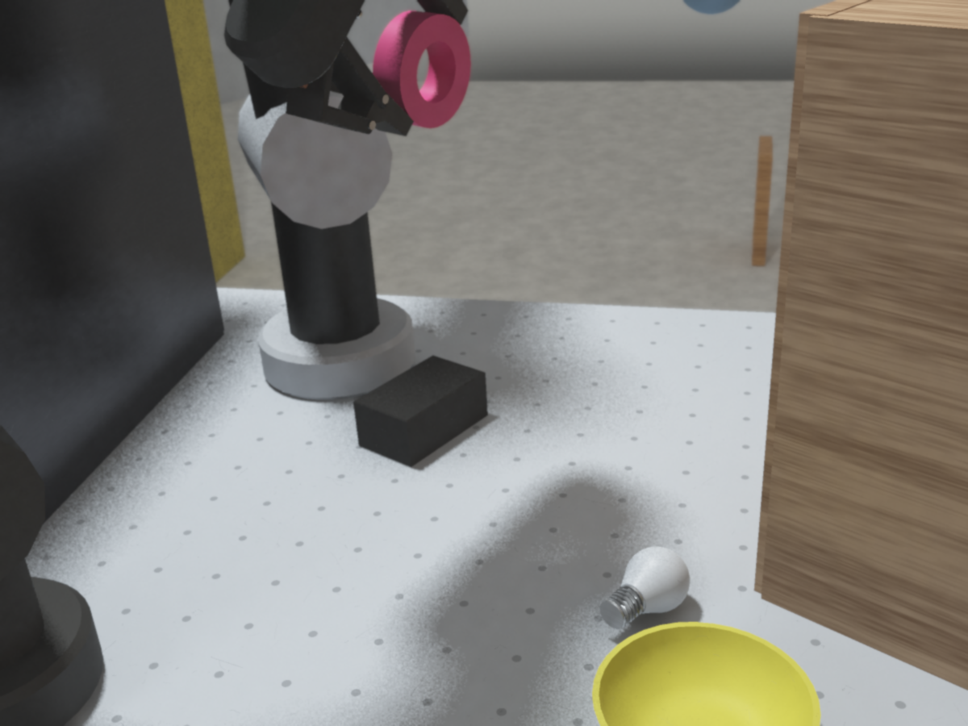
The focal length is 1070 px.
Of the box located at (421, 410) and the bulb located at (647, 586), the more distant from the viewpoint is the box.
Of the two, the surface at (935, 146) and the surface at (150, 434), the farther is the surface at (150, 434).
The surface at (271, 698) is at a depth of 521 millimeters.
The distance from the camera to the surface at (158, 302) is 787 millimeters.
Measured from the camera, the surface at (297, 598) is 587 millimeters away.
